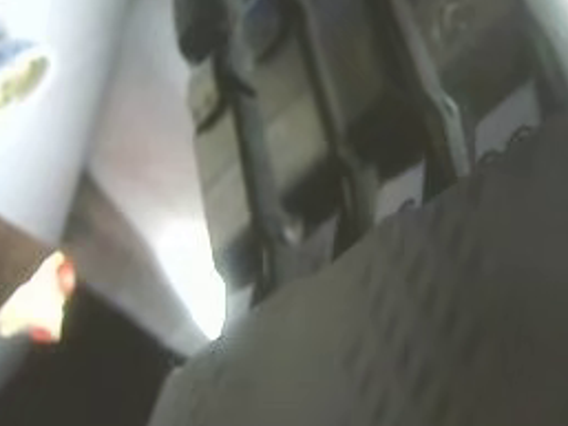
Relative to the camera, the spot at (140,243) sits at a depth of 23.5 inches.
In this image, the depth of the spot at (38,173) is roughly 18.5 inches.
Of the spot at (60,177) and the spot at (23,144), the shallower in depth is the spot at (23,144).
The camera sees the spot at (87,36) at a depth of 14.9 inches.
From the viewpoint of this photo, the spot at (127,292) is 26.4 inches away.
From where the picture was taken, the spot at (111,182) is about 21.6 inches away.
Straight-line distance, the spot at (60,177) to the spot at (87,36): 6.3 inches.
